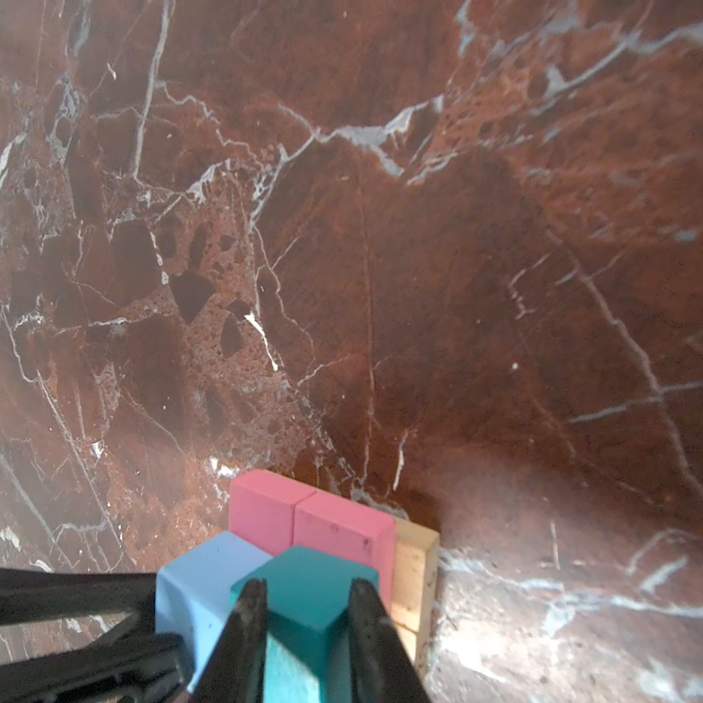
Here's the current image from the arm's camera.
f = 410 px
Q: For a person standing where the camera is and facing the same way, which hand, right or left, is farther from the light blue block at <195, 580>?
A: right
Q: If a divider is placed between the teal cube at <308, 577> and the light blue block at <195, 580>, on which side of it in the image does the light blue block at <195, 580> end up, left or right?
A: left
